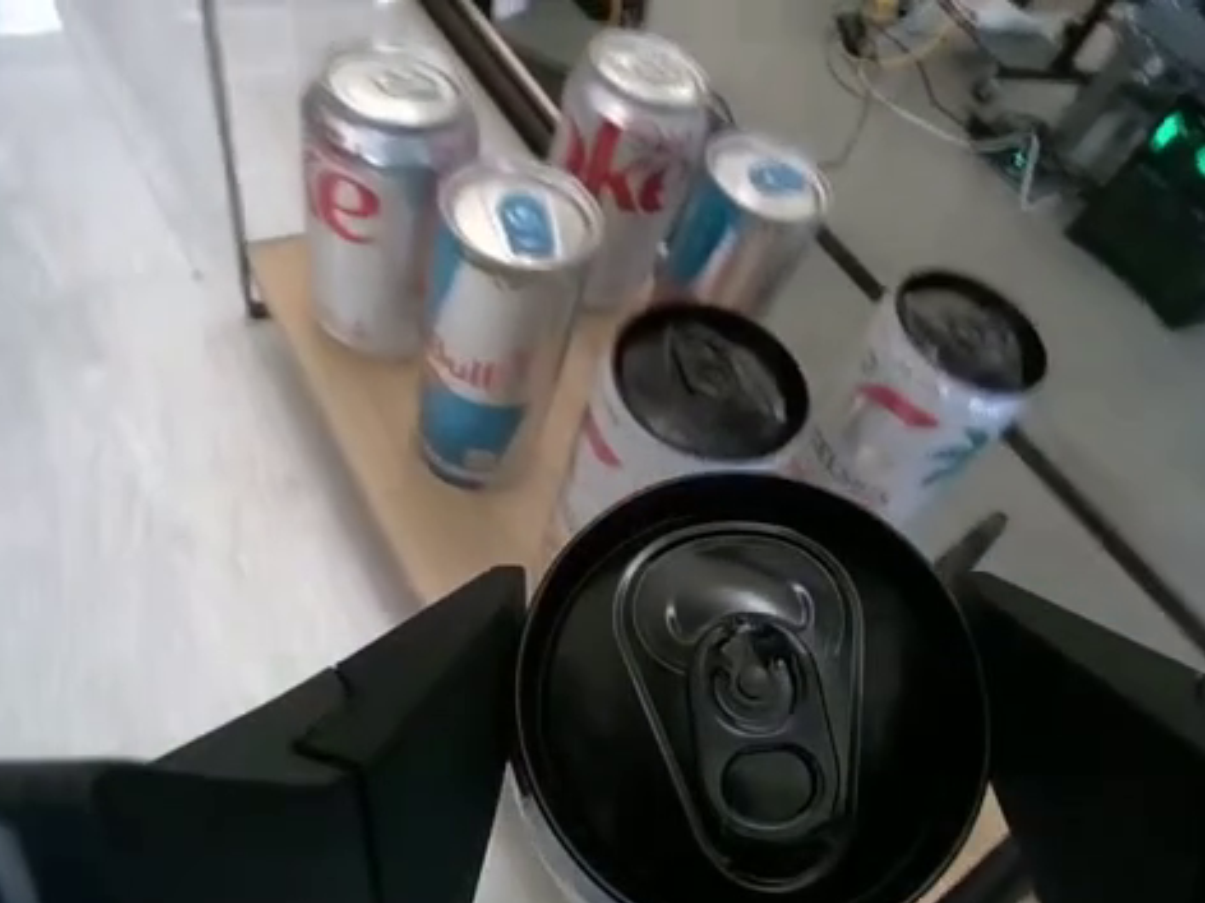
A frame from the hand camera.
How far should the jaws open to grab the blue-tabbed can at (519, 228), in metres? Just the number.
0.047

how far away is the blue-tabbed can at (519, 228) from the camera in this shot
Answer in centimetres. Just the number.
26.2

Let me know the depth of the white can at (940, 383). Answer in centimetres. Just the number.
25.2

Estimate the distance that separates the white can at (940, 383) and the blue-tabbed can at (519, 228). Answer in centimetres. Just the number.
14.0

